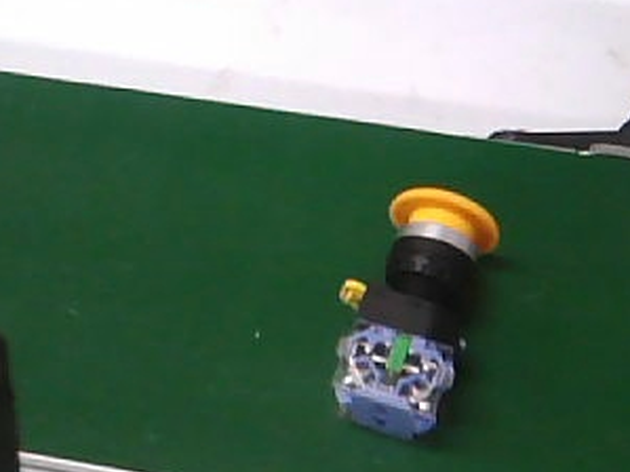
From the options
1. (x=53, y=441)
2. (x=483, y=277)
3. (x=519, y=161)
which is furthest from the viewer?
(x=519, y=161)

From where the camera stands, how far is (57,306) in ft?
1.174

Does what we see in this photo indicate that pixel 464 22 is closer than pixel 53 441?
No

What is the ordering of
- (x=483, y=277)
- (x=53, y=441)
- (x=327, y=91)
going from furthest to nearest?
1. (x=327, y=91)
2. (x=483, y=277)
3. (x=53, y=441)

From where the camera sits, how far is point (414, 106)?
0.481 meters

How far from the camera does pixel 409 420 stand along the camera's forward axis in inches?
12.53

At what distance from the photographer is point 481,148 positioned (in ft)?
1.271

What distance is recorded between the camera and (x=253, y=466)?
32.8cm

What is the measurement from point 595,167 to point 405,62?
14.0cm

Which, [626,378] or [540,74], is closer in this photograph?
[626,378]

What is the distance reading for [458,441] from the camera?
33.1 centimetres

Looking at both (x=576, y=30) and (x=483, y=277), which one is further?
(x=576, y=30)

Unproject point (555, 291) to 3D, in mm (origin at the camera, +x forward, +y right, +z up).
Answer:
(357, 82, -19)

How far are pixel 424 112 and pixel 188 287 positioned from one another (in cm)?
16.8

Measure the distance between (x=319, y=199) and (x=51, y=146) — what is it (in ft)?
0.338

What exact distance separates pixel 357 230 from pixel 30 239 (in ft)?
0.377

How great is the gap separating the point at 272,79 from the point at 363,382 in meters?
0.211

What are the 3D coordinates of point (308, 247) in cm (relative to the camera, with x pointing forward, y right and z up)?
(36.8, -0.2, -0.4)

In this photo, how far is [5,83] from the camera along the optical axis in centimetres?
40.6

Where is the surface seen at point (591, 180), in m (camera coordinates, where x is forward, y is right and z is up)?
(0.380, 0.102, 0.020)

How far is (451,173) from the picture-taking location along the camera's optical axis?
0.383 metres

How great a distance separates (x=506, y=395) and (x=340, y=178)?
99 mm

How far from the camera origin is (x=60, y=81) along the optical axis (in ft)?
1.334
